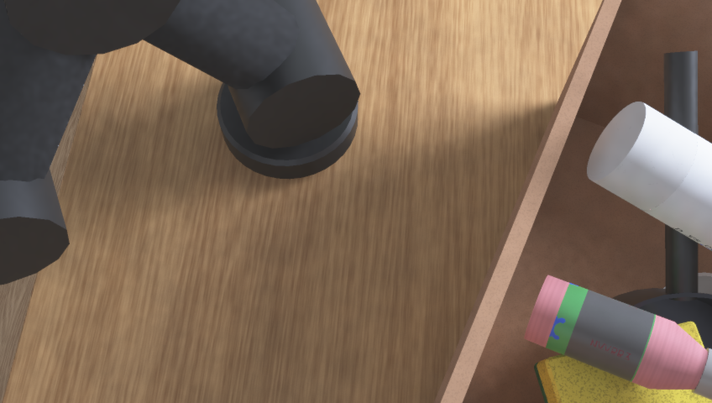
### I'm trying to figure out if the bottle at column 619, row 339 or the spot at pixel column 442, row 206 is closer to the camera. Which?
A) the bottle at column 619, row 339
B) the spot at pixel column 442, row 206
A

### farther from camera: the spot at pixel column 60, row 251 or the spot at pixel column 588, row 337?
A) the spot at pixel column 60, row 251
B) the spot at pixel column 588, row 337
A

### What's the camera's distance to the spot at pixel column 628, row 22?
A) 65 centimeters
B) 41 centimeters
A

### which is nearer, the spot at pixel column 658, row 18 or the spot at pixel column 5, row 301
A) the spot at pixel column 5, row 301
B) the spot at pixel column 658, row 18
B

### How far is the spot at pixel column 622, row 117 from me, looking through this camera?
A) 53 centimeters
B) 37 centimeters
A

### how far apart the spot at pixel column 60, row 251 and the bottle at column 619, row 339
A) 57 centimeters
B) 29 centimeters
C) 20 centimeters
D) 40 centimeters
D

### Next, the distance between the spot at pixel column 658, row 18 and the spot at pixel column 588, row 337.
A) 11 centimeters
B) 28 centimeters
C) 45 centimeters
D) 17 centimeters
B

